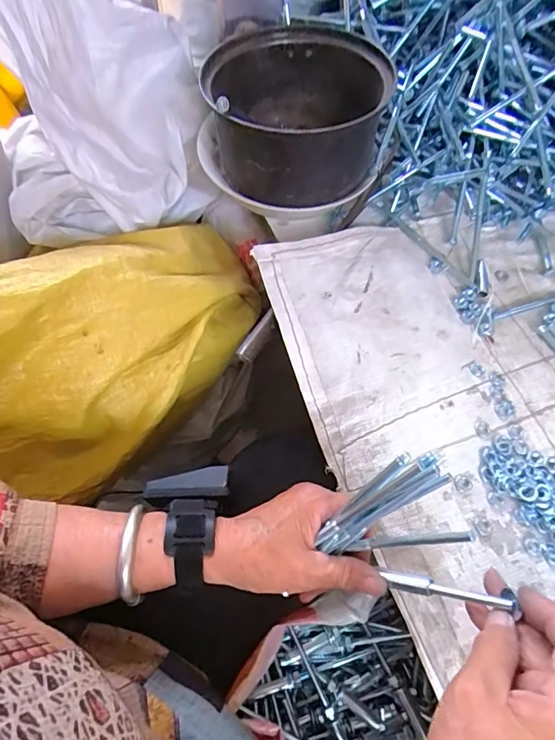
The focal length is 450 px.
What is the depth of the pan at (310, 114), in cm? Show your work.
Endpoints: (199, 87), (395, 87)
True size ≈ 18.8 cm
Size in pixels = 395 - 199 = 196 px
Depth = focal length * true size / size in pixels = 450 * 18.8 / 196 = 43.2 cm
